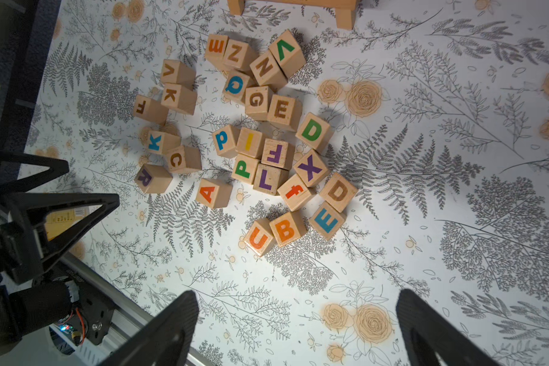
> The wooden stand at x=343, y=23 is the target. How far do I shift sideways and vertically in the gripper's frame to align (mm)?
right by 55 mm, then up by 138 mm
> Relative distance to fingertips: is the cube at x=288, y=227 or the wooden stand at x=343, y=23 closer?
the cube
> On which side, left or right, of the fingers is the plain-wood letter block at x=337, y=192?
right
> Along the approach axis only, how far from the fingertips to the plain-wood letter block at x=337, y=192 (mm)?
~125 mm
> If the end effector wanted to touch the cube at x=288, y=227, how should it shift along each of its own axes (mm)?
left by 8 mm, then down by 54 mm, then forward by 121 mm
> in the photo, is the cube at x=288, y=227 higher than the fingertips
yes
